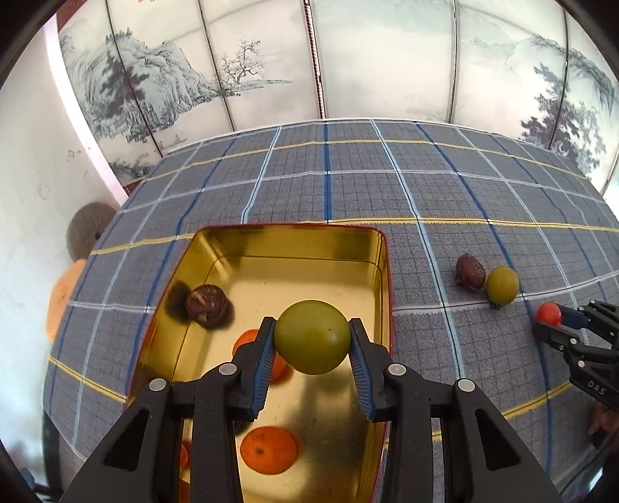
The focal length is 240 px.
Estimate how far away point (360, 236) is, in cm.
19.4
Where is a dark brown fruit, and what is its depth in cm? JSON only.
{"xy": [469, 271], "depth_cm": 17.6}
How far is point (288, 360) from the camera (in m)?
0.104
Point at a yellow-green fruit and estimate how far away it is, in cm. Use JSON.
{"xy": [312, 332], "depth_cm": 9.6}
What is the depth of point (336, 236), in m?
0.201
